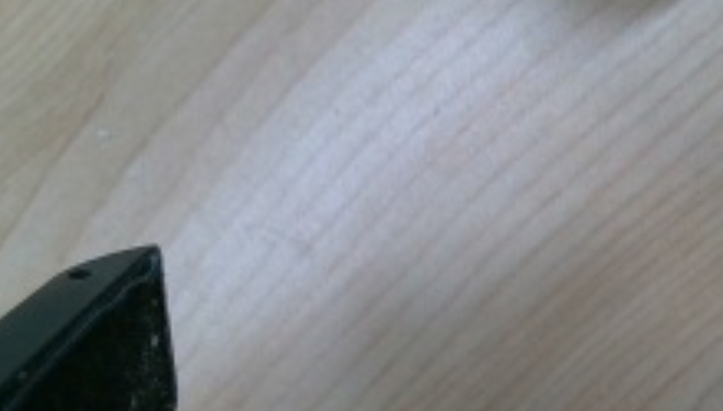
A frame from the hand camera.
From the look of it, the spot at column 415, row 267 is 5.4 inches from the camera.
Looking at the spot at column 635, row 143 and the spot at column 136, row 44, what sits nearer the lens is the spot at column 635, row 143.
From where the picture was taken, the spot at column 681, row 14 is about 5.0 inches away.
